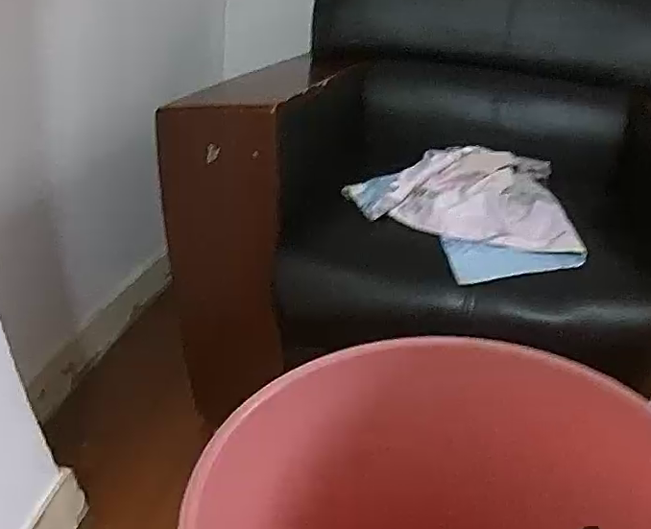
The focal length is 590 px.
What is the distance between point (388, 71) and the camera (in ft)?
3.867

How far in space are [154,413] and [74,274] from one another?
35.3 cm

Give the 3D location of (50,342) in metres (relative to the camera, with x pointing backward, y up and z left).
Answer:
(-1.118, -0.123, 0.572)

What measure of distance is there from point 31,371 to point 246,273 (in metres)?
0.540

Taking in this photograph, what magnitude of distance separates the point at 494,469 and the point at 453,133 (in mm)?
934

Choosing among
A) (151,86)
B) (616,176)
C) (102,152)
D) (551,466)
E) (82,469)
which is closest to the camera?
(551,466)

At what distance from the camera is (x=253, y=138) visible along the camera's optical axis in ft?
2.554

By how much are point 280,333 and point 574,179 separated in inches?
25.90

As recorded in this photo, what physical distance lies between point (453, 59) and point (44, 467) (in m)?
1.046

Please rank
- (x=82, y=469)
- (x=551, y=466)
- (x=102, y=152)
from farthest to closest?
(x=102, y=152) → (x=82, y=469) → (x=551, y=466)

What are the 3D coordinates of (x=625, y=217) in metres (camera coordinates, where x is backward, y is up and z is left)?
(-0.948, 0.100, -0.516)

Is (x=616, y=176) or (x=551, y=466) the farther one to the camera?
(x=616, y=176)

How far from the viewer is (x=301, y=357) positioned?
877mm

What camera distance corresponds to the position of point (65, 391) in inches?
44.18

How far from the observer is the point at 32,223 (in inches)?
40.89

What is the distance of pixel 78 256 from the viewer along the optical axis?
3.885ft

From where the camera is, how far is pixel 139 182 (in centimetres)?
135.4

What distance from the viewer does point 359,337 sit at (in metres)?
0.798

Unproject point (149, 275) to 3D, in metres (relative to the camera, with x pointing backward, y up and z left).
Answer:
(-1.433, -0.009, 0.440)

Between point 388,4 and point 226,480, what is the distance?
114.4 centimetres

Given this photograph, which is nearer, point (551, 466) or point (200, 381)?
point (551, 466)

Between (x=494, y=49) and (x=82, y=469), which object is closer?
(x=82, y=469)

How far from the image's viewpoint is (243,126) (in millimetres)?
774
